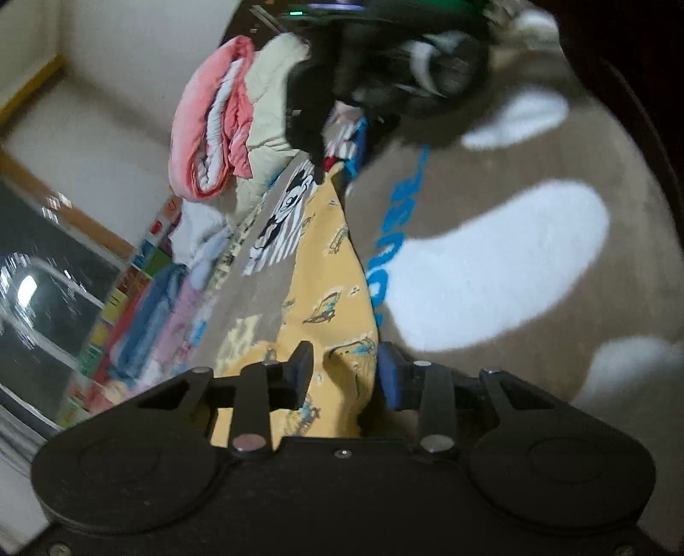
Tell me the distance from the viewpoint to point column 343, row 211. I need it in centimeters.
30.9 centimeters
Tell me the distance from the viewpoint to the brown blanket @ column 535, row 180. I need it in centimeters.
13.7 centimeters
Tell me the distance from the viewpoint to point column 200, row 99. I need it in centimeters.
86.7 centimeters
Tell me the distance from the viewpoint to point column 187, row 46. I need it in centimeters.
112.9 centimeters
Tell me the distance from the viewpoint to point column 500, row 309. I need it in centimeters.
12.0 centimeters
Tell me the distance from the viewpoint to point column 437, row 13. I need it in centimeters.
13.4 centimeters
